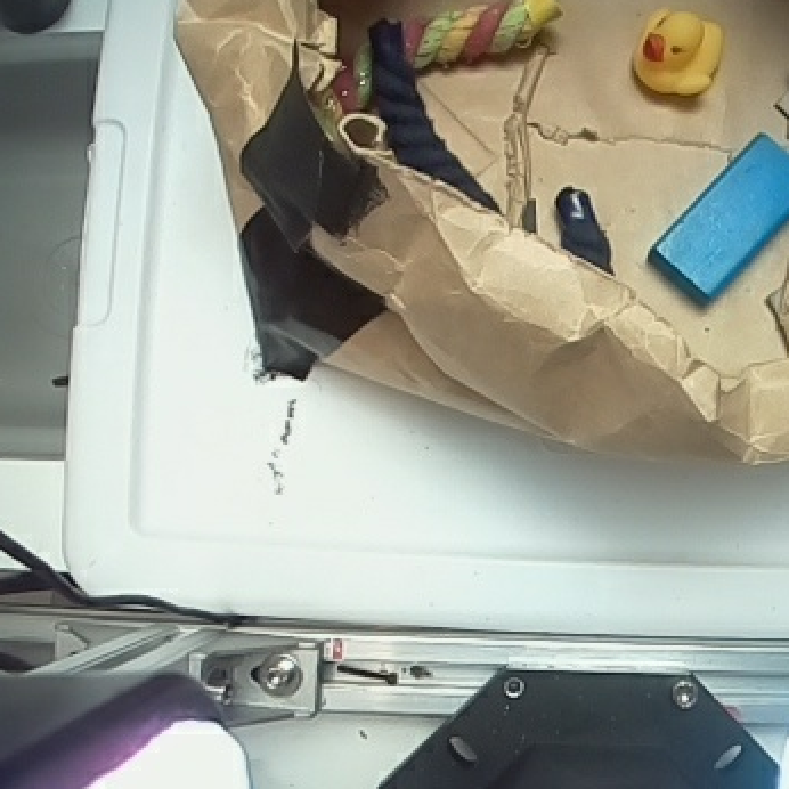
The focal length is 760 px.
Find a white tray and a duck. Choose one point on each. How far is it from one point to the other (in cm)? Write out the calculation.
White tray: pixel (548, 511), depth ~ 27.9 cm
Duck: pixel (680, 55), depth ~ 27.2 cm
Offset in the image plane ~ 17.5 cm
Depth offset = 27.9 - 27.2 = 0.7 cm
Distance = sqrt(offset in the image plane**2 + depth offset**2) = sqrt(17.5**2 + 0.7**2) = 17.5 cm
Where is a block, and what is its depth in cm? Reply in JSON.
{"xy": [735, 220], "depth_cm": 27.5}
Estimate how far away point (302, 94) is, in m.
0.17
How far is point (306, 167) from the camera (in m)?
0.17
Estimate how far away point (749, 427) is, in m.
0.17
